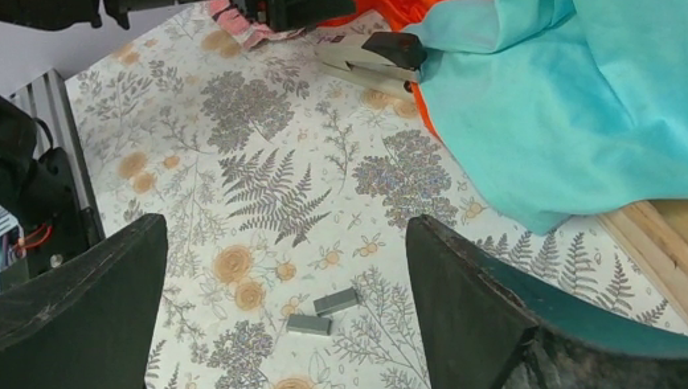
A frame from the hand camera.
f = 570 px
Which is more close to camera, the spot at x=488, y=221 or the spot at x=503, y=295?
The spot at x=503, y=295 is nearer the lens.

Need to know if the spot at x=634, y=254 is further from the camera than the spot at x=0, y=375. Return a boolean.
True

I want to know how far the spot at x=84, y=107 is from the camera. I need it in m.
0.764 m, roughly.

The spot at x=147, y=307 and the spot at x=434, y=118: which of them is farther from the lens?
That's the spot at x=434, y=118.

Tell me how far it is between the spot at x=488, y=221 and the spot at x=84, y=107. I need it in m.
The distance is about 0.571 m.

